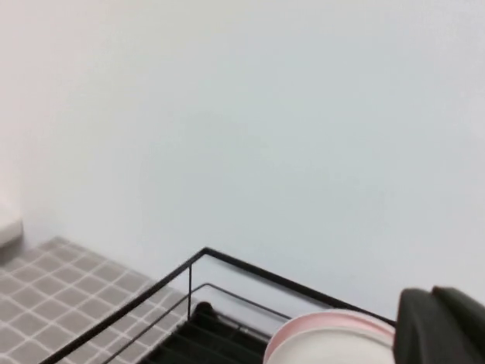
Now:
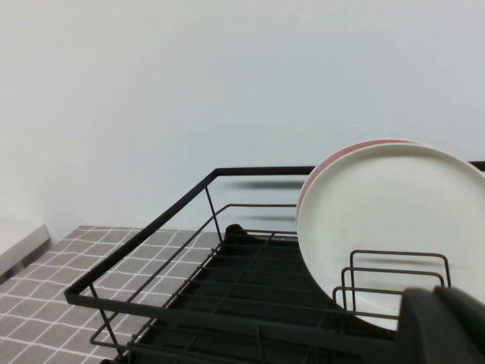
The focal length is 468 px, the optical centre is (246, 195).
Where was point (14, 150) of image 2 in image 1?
[17, 145]
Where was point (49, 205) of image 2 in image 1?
[34, 207]
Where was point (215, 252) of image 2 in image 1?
[179, 330]
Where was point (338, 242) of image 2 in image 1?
out of view
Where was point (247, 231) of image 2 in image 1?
[216, 315]
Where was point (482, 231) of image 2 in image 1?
out of view
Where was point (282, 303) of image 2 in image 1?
out of view
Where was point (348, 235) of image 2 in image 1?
out of view
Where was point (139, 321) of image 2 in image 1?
out of view
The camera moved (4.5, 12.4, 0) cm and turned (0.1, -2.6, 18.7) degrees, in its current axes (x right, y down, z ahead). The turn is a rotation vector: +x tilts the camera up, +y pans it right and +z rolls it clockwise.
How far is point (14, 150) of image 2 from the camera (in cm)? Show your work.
Match in image 1: (17, 145)
Lens distortion: small
Without the rotation = (17, 145) rotated by (-0.1, 2.6, -18.7) degrees = (39, 218)
Disparity in y = 218 − 150 = 68 px
Pixels from centre = 218 − 195 = 23 px
Depth = (focal length × move down − pixels from centre × move ahead) / disparity = (468 × 12.4 − 23 × 0) / 68 = (5803.2 − 0) / 68 = 5803.2 / 68 = 85.3 cm
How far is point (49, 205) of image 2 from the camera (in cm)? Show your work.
Match in image 1: (34, 207)
Lens distortion: small
Without the rotation = (34, 207) rotated by (-0.1, 2.6, -18.7) degrees = (73, 270)
Disparity in y = 270 − 205 = 65 px
Pixels from centre = 270 − 195 = 75 px
Depth = (focal length × move down − pixels from centre × move ahead) / disparity = (468 × 12.4 − 75 × 0) / 65 = (5803.2 − 0) / 65 = 5803.2 / 65 = 89.3 cm
